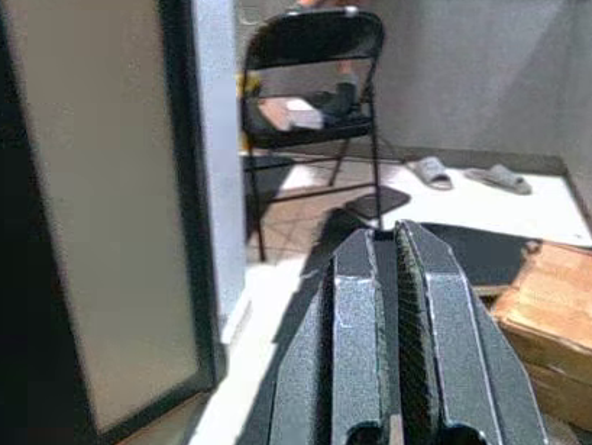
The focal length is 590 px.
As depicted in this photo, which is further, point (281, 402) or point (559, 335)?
point (559, 335)

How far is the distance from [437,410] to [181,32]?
99.8cm

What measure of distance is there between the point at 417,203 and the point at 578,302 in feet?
3.070

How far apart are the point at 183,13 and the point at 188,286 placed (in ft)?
1.739

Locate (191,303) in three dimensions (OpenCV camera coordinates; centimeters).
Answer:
(-21.0, 16.2, 122.7)

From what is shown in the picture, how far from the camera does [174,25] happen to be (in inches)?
38.40

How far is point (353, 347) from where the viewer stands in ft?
0.257

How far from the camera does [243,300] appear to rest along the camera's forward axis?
1461 mm

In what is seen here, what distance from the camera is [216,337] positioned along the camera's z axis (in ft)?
4.260

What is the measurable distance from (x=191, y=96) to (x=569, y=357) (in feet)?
2.831

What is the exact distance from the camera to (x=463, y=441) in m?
0.069

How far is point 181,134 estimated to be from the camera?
1058 millimetres

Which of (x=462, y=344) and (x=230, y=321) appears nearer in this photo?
(x=462, y=344)

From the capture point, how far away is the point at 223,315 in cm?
132.9

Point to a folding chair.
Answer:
[309, 57]

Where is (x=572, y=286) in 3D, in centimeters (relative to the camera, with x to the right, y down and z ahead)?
(60.5, 13.9, 129.8)

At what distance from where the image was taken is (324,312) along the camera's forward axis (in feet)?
0.281

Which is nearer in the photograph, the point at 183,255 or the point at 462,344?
the point at 462,344
